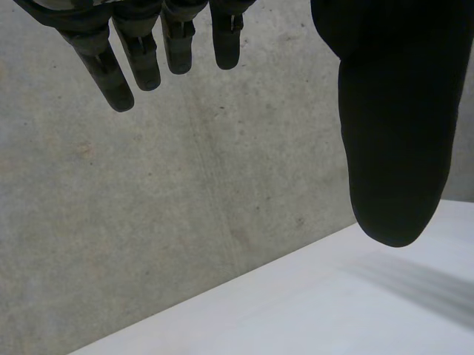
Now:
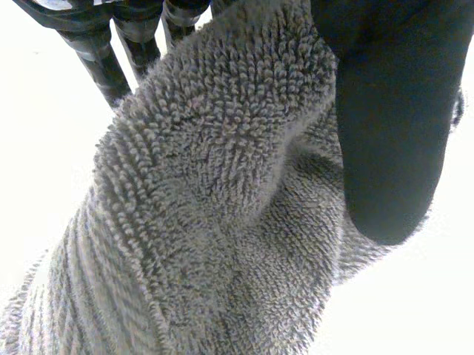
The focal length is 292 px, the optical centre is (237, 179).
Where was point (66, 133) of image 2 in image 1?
out of view
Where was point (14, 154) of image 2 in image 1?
out of view
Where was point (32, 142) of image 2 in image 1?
out of view
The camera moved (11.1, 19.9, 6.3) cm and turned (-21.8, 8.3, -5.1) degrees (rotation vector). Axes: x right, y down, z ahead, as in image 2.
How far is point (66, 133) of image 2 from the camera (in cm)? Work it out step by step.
Same point in image 1: out of view, so can't triangulate
Depth by eye: about 51.2 cm
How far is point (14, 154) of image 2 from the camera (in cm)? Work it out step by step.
Same point in image 1: out of view, so can't triangulate
Depth by eye: about 46.1 cm
